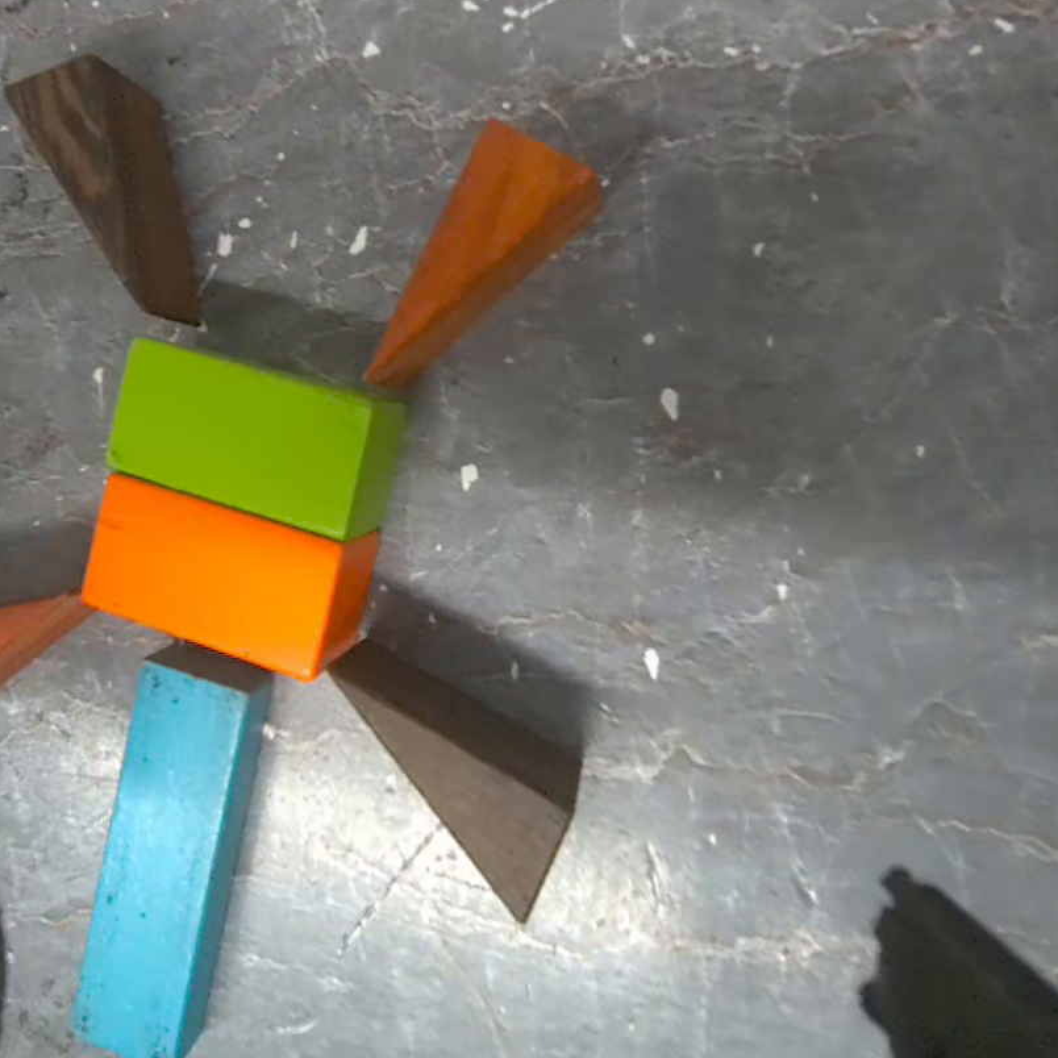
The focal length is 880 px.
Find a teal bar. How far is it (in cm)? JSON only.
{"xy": [200, 692], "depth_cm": 21.3}
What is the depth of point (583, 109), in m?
0.210
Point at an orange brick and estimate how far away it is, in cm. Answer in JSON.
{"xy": [234, 583], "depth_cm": 19.6}
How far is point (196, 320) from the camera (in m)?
0.225
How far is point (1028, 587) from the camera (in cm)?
18.9
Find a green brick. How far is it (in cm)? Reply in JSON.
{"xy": [279, 445], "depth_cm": 19.4}
